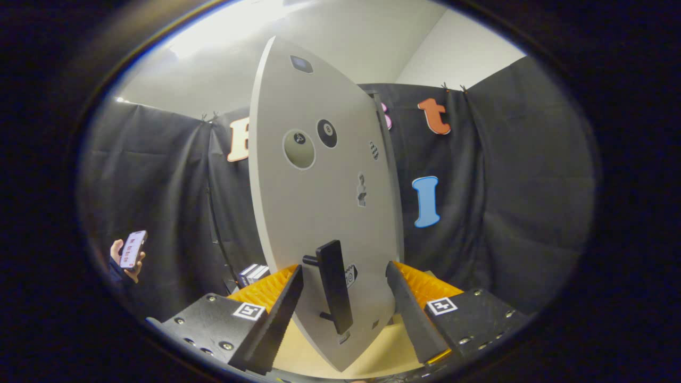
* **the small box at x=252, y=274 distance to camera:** 0.585 m
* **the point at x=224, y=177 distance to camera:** 0.822 m
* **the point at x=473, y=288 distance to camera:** 0.858 m
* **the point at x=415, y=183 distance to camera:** 0.893 m
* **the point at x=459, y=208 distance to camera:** 0.855 m
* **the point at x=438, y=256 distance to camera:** 0.932 m
